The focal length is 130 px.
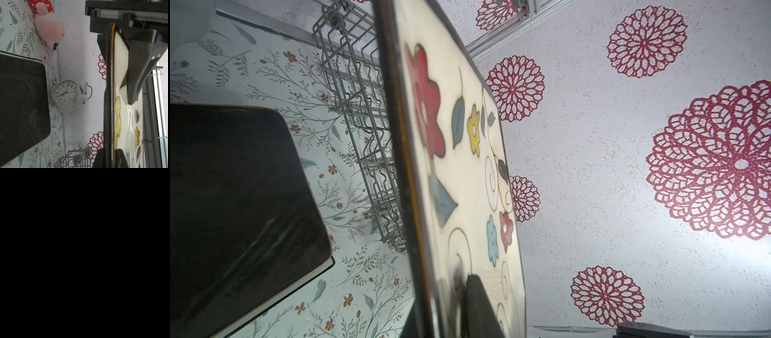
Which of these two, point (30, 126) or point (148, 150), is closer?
point (30, 126)

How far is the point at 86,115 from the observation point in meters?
0.60

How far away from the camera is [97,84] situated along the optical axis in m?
0.58

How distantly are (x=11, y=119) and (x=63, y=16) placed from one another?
50.2cm

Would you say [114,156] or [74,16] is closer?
[114,156]

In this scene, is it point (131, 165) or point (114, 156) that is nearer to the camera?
point (114, 156)

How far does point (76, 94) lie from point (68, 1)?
44.0 cm

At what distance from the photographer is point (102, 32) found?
12.4 cm

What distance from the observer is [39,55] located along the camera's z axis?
0.48 metres

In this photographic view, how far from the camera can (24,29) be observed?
16.92 inches

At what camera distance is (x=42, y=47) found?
1.651 feet

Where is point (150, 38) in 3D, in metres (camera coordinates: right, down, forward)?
(0.054, -0.035, 0.094)

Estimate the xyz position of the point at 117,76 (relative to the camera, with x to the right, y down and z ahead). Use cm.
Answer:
(2.5, -0.5, 9.0)

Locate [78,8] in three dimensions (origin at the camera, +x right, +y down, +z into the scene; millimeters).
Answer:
(-20, -333, 616)

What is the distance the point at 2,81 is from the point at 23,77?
0.05m

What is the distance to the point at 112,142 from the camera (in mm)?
72

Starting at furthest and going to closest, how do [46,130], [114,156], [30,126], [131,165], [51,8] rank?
[51,8]
[46,130]
[30,126]
[131,165]
[114,156]

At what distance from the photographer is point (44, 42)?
0.52 meters

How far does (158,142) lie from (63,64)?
52.2 centimetres

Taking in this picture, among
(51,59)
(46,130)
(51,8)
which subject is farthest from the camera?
(51,59)

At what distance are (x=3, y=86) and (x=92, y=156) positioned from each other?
463 millimetres

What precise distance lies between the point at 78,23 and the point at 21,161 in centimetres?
53.3

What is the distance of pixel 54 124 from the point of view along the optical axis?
0.52 meters
